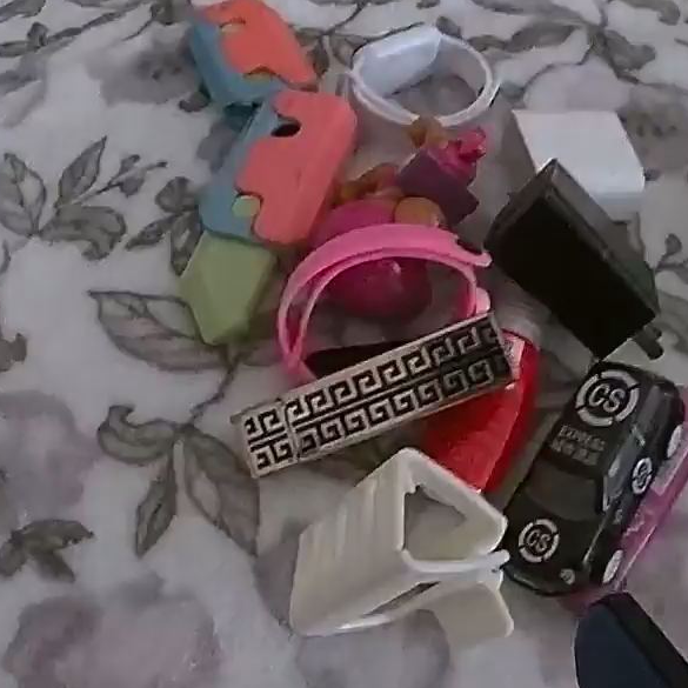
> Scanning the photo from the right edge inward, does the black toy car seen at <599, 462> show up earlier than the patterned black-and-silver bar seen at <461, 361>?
yes
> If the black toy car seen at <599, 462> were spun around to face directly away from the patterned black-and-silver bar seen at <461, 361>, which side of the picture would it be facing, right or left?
right
